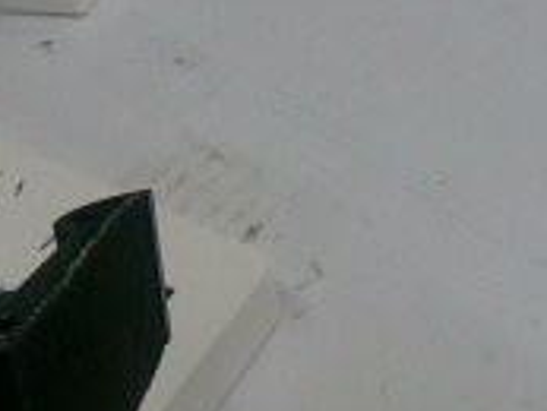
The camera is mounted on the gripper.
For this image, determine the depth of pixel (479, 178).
0.285 m
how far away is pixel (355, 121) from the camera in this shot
0.317 m
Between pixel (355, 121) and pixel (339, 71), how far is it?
0.039 m
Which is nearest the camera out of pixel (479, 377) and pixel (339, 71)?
pixel (479, 377)
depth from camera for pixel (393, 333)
0.239 m
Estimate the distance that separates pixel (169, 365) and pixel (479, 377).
0.102 m
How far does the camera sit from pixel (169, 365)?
0.209 m
